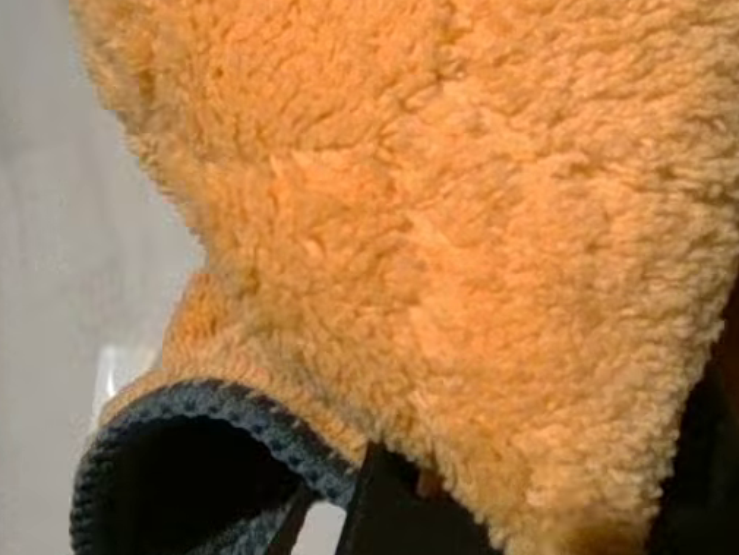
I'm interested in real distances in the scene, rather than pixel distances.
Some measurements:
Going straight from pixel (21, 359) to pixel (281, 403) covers 0.106 meters.
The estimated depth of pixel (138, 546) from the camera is 0.131 meters.
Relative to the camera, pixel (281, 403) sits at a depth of 0.112 meters.
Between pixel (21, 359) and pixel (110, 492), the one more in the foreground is pixel (110, 492).
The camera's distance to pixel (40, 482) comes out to 0.189 meters.
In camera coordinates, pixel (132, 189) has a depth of 0.200 meters.
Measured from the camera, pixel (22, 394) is 0.197 meters away.
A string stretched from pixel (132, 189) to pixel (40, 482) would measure 0.060 meters.
